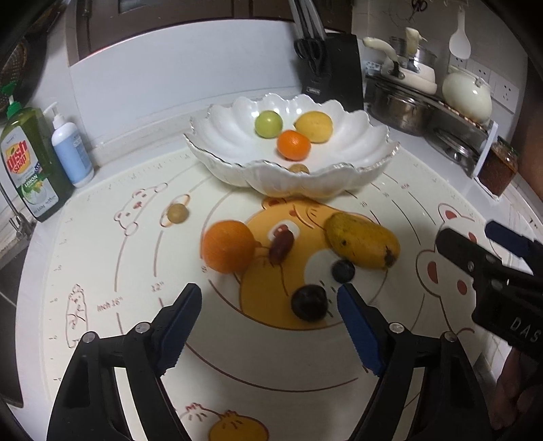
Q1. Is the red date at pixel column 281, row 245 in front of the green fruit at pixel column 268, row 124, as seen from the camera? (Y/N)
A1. Y

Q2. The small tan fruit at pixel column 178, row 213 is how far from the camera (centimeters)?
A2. Roughly 20.7 centimeters

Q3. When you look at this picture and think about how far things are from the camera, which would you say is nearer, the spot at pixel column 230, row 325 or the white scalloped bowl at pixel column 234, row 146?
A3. The spot at pixel column 230, row 325

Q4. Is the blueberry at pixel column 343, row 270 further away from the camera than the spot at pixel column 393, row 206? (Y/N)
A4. N

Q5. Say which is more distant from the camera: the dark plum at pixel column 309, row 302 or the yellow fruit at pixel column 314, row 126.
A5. The yellow fruit

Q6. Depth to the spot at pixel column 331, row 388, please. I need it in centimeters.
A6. Roughly 11.5 centimeters

